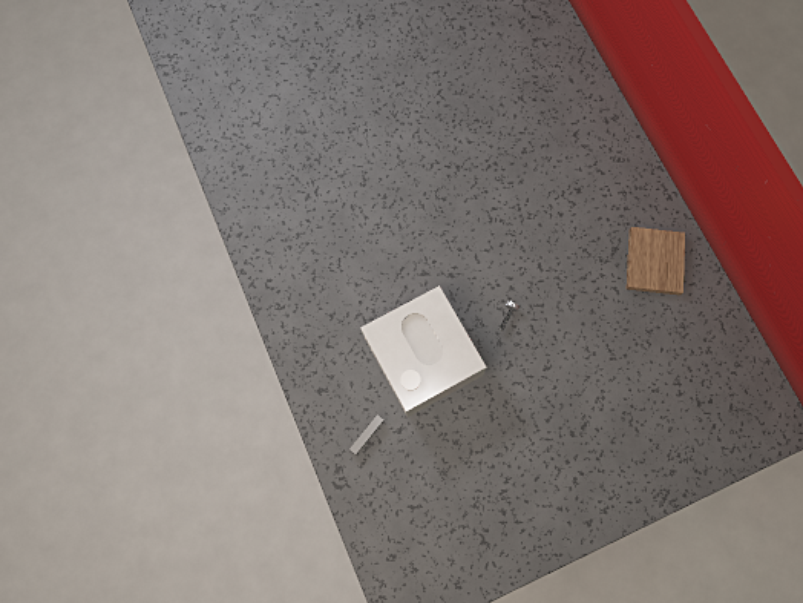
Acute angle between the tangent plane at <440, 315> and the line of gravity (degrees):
90 degrees
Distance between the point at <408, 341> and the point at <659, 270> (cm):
41.2cm
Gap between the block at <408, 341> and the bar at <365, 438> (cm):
3.3cm
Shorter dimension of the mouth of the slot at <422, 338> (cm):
4.0cm
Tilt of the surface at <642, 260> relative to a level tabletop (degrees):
0 degrees
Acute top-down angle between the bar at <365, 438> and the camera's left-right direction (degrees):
51 degrees
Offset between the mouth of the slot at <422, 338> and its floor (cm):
0.7cm
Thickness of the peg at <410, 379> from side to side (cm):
2.8cm
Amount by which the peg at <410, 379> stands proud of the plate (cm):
0.7cm
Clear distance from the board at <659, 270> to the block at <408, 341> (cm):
26.5cm
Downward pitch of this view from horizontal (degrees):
74 degrees
